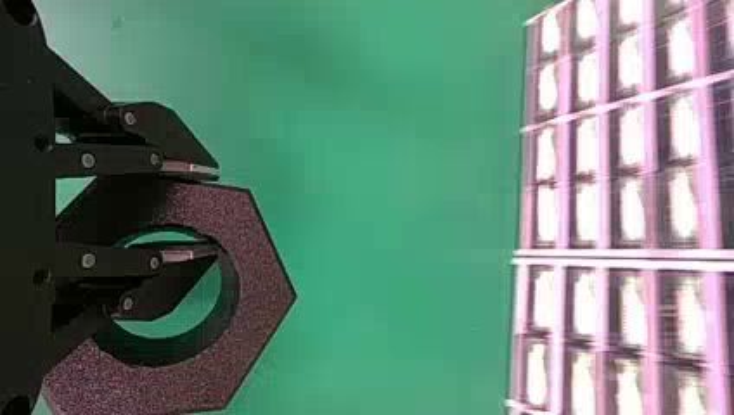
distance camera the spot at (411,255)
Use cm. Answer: 35.7 centimeters
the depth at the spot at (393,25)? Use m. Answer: 0.372 meters
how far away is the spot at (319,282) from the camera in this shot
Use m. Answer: 0.301 meters
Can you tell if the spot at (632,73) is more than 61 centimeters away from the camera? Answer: no
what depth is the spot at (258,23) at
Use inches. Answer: 11.6 inches
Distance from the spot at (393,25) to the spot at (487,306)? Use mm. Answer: 313 millimeters
